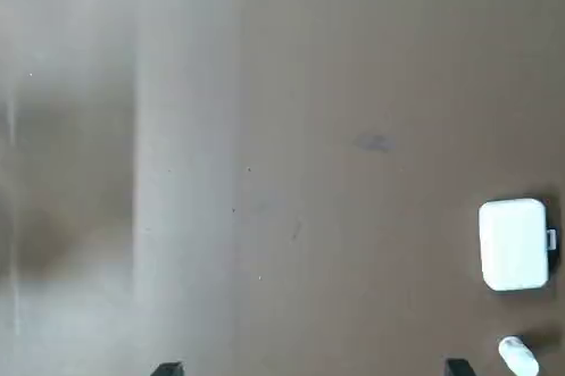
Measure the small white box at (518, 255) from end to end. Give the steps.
True size ≈ 10.8 cm
Edge pixels: (515, 199), (521, 288)
Size in the image = sqrt((521 - 515)^2 + (288 - 199)^2) = 89 px
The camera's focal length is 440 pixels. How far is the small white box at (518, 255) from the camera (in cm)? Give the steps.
Depth = focal length * true size / size in the image = 440 * 10.8 / 89 = 53.4 cm
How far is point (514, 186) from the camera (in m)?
0.547
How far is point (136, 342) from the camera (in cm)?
58.9
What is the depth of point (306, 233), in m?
0.563
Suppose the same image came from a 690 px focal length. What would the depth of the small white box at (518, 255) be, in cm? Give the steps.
Depth = focal length * true size / size in the image = 690 * 10.8 / 89 = 83.7 cm
